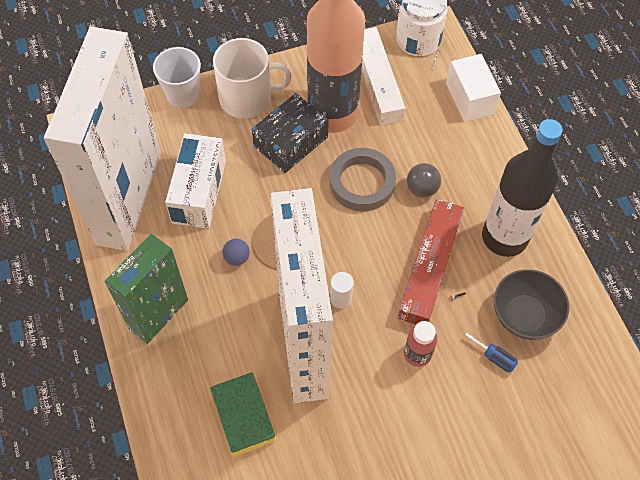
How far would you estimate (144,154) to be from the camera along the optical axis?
1378 mm

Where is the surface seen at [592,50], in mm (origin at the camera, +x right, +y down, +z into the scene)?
(864, -601, 2761)

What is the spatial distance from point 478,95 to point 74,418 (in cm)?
135.2

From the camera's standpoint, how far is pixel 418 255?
1.346 m

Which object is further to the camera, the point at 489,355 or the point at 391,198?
the point at 391,198

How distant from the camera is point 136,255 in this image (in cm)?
118.4

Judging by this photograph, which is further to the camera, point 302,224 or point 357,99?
point 357,99

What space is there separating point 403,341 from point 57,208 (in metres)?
1.476

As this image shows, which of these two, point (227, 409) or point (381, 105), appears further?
point (381, 105)

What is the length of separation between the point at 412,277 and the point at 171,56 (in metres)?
0.562

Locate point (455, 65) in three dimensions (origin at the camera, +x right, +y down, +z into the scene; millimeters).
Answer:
(231, -297, 1482)

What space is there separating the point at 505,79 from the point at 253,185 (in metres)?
1.494

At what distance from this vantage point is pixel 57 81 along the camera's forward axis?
268.9 centimetres

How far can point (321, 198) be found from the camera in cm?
143.3

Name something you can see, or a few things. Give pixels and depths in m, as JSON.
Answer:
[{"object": "bowl", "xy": [531, 304], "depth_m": 1.344}, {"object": "box", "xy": [196, 181], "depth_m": 1.365}]

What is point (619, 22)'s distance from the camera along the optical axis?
2.814 metres

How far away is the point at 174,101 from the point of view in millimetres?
1495

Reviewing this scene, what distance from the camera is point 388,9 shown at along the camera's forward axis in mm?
2832
